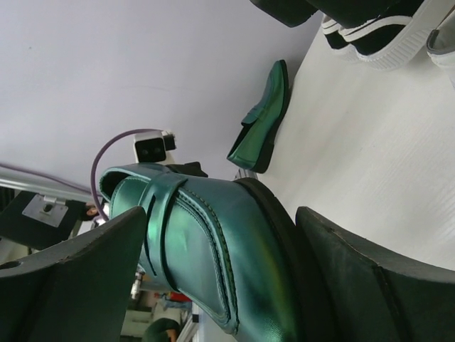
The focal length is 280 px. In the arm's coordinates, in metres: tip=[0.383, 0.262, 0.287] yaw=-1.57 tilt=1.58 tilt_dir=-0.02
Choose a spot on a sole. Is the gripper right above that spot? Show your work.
Sole: at (320, 327)
Where the gripper would land: (230, 213)
Gap right in the image ≈ 0.021 m
Gap up in the image ≈ -0.057 m
Image right, in the arm's axes = (cos(yaw), sin(yaw)) = (cos(-1.57), sin(-1.57)) = (0.001, -1.000)
Image up, in the arm's axes = (-sin(yaw), cos(yaw)) = (1.000, 0.001)
Move = gap right × image right + gap up × image up = 0.021 × (0.001, -1.000) + (-0.057) × (1.000, 0.001) = (-0.057, -0.021) m
Goal = tip + move = (0.383, 0.262) + (-0.057, -0.021) = (0.326, 0.241) m
Length of the move = √((-0.057)² + (-0.021)²) = 0.061 m
Lined up (within 0.02 m)? 0.061 ≥ 0.02, so no
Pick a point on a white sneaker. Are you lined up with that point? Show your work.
White sneaker: at (441, 39)
Where the gripper would land: (230, 213)
Gap right in the image ≈ 0.098 m
Gap up in the image ≈ 0.151 m
Image right, in the arm's axes = (cos(yaw), sin(yaw)) = (cos(-1.57), sin(-1.57)) = (0.001, -1.000)
Image up, in the arm's axes = (-sin(yaw), cos(yaw)) = (1.000, 0.001)
Move = gap right × image right + gap up × image up = 0.098 × (0.001, -1.000) + 0.151 × (1.000, 0.001) = (0.151, -0.098) m
Goal = tip + move = (0.383, 0.262) + (0.151, -0.098) = (0.534, 0.164) m
Length of the move = √(0.151² + (-0.098)²) = 0.180 m
Lined up (within 0.02 m)? 0.180 ≥ 0.02, so no
